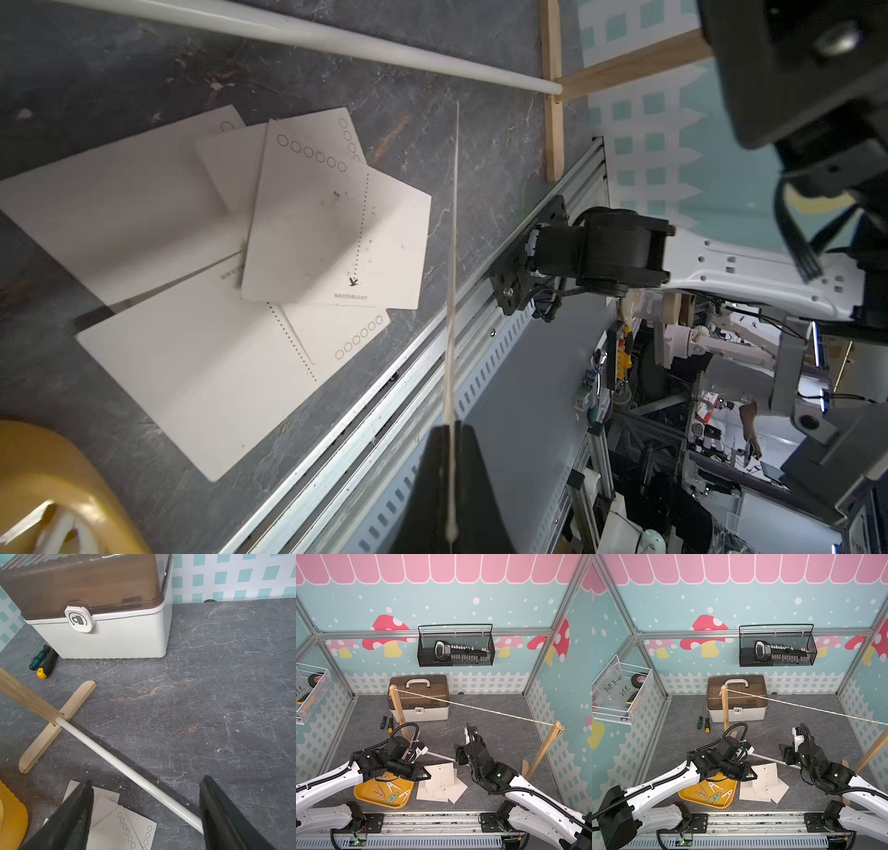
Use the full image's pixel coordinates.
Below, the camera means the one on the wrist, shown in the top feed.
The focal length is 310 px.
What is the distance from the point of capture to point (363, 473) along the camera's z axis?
26.4 cm

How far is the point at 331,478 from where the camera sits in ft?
0.793

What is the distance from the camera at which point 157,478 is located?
165 mm

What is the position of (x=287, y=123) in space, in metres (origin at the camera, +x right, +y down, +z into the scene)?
(-0.102, -0.085, 0.194)

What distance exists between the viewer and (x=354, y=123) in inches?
9.09

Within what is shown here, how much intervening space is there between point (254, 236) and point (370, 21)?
0.565 feet

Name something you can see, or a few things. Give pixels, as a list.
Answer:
- yellow plastic tray (43, 479)

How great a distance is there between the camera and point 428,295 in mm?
300

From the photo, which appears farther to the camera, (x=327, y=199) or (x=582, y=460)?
(x=582, y=460)

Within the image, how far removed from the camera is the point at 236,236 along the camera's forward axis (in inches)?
7.13

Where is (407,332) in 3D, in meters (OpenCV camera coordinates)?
(-0.037, 0.054, 0.285)

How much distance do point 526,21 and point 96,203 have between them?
43.5 centimetres

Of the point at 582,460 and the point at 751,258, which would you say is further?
the point at 582,460

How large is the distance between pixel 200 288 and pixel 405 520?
0.172m

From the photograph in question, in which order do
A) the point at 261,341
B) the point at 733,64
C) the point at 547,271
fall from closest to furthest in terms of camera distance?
the point at 733,64 < the point at 261,341 < the point at 547,271

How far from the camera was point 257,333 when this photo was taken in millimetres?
193

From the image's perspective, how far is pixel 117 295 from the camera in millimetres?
148

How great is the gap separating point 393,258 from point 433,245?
49mm
